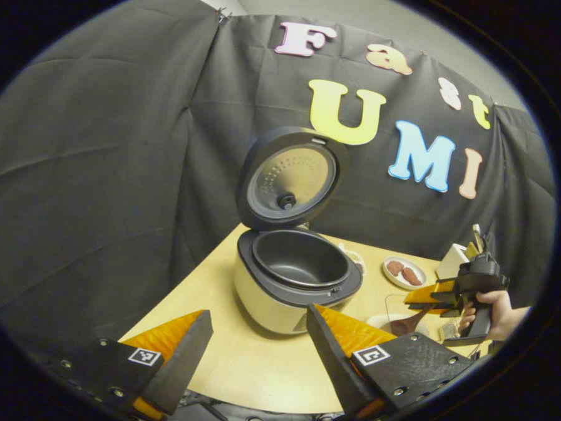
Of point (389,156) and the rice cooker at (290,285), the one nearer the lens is the rice cooker at (290,285).
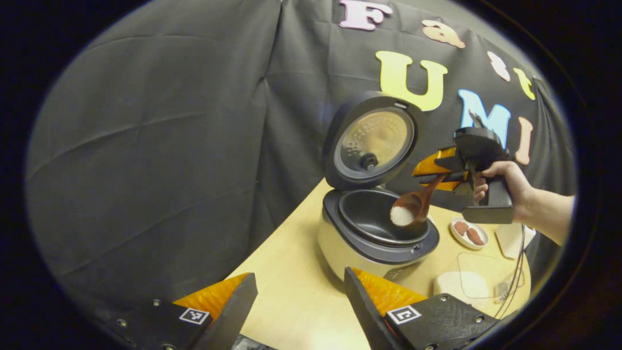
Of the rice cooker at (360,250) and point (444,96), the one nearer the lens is the rice cooker at (360,250).
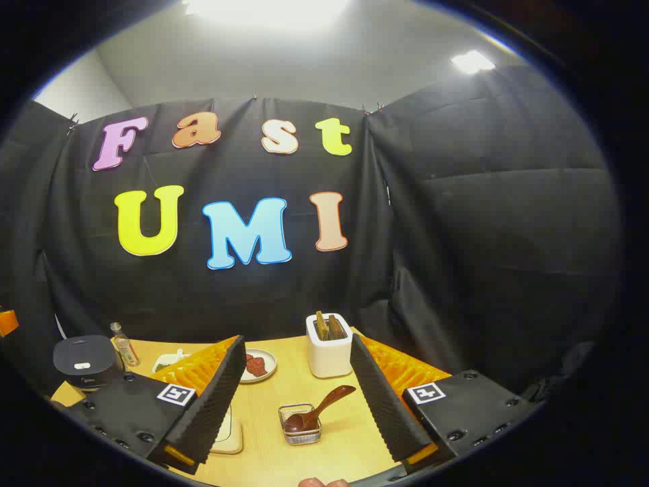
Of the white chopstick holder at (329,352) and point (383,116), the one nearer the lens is the white chopstick holder at (329,352).
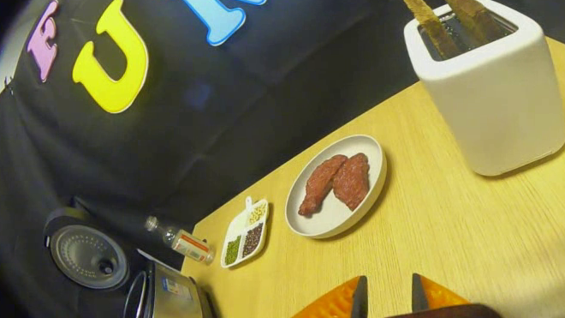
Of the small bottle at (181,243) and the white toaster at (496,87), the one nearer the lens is the white toaster.
